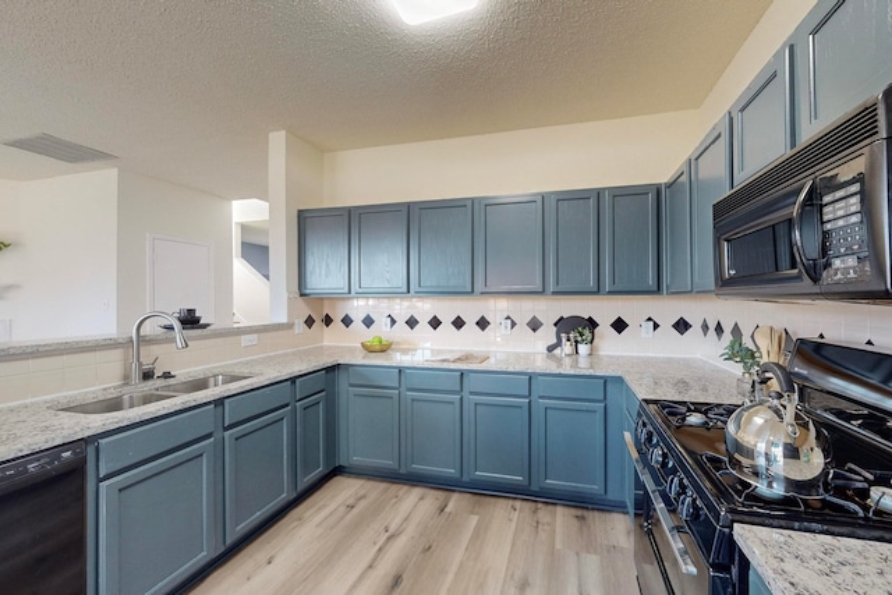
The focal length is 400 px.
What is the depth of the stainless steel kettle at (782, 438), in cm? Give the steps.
Endpoints: (775, 362), (776, 495)
Actual span ~ 31.4 cm
Span in the image = sqrt((776 - 775)**2 + (495 - 362)**2) = 133 px
Distance = focal length * actual span / span in the image = 400 * 31.4 / 133 = 94.4 cm
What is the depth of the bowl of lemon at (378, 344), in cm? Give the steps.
Endpoints: (360, 344), (392, 344)
Actual span ~ 25.8 cm
Span in the image = 392 - 360 = 32 px
Distance = focal length * actual span / span in the image = 400 * 25.8 / 32 = 322.5 cm
